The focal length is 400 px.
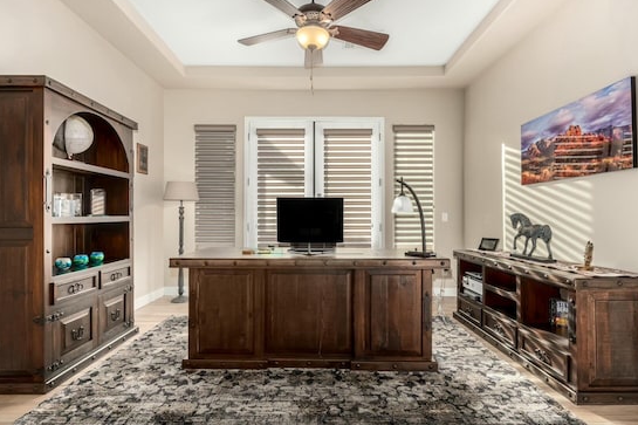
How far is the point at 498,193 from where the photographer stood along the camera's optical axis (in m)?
4.80

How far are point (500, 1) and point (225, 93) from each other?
3714 mm

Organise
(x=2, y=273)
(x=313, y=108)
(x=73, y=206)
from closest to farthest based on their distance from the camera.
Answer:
(x=2, y=273) < (x=73, y=206) < (x=313, y=108)

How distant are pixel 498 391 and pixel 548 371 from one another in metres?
0.43

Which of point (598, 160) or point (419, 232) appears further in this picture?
point (419, 232)

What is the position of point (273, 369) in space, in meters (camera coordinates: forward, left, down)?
(3.05, 0.35, 1.19)

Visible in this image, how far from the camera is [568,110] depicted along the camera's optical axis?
3366 mm

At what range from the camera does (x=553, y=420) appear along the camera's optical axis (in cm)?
233

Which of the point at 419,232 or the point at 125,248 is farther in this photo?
the point at 419,232

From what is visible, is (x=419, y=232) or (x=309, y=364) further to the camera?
(x=419, y=232)

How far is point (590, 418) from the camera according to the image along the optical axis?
7.79 feet

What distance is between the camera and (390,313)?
3.03m

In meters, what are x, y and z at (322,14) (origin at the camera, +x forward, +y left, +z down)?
(3.14, -0.03, -1.56)

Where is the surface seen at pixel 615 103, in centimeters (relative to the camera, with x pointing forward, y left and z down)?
(283, -207, -76)

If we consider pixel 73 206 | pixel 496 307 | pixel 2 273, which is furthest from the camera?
pixel 496 307

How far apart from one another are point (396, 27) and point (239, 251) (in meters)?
2.85

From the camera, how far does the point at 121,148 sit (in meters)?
3.81

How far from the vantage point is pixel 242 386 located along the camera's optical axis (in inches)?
108

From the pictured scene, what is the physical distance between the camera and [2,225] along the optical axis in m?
2.63

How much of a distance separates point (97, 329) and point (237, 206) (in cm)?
276

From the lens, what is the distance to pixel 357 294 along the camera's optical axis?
3.03 metres

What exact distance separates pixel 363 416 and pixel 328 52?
402 cm

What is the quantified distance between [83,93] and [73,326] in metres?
2.21
